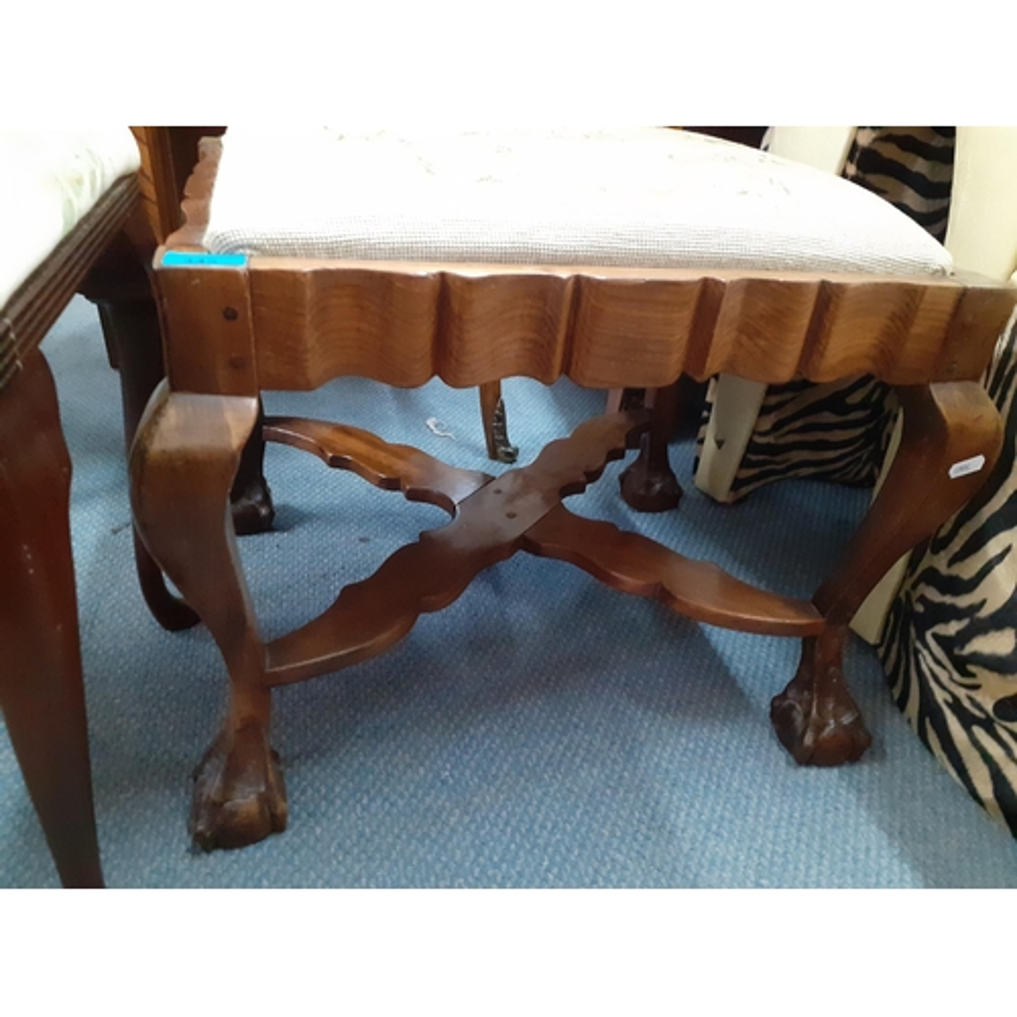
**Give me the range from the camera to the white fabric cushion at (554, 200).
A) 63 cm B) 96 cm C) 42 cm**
A

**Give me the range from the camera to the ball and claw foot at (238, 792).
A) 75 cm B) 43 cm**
A

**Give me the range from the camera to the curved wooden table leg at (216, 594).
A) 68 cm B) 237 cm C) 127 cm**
A

